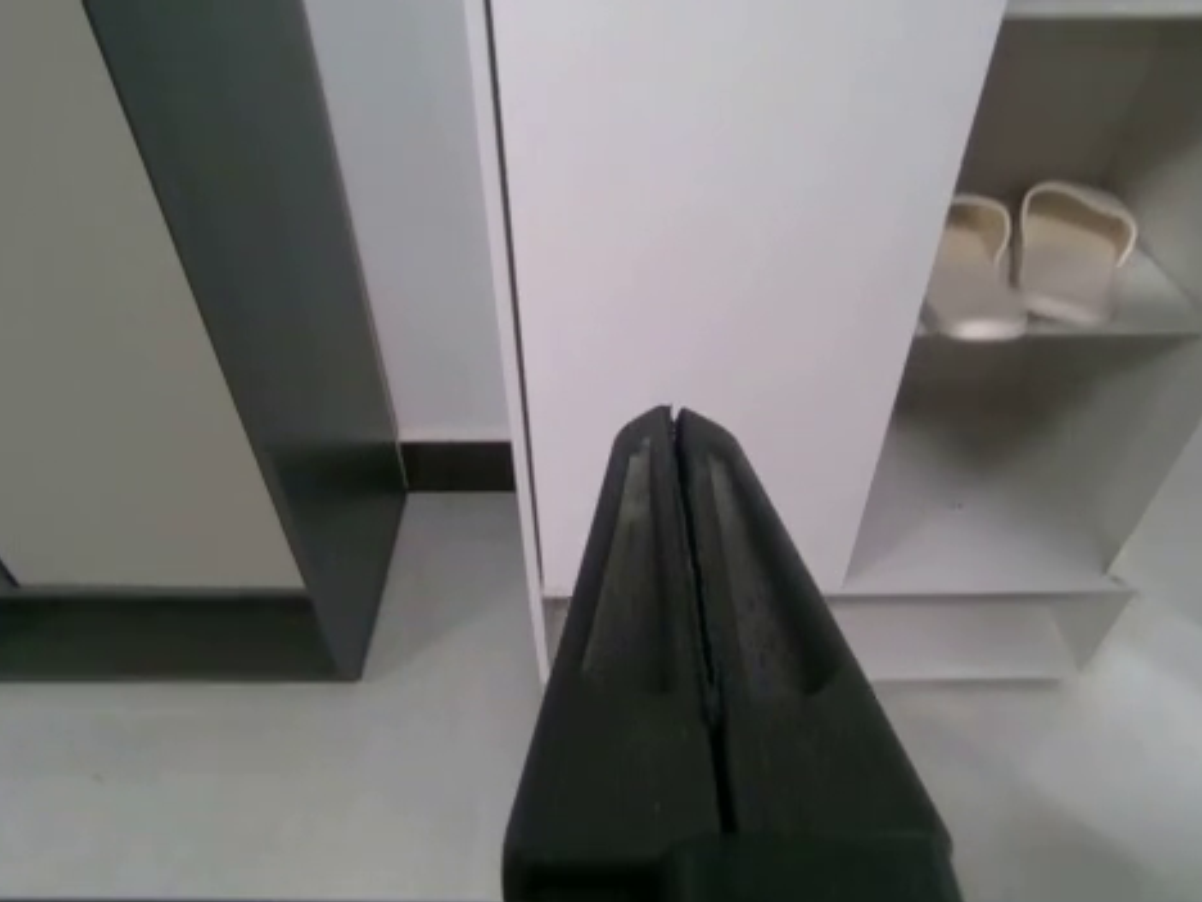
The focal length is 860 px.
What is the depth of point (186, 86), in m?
0.475
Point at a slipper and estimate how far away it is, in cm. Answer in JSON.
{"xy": [1080, 229], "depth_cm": 63.3}
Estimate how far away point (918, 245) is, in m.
0.472
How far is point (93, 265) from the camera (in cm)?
48.3
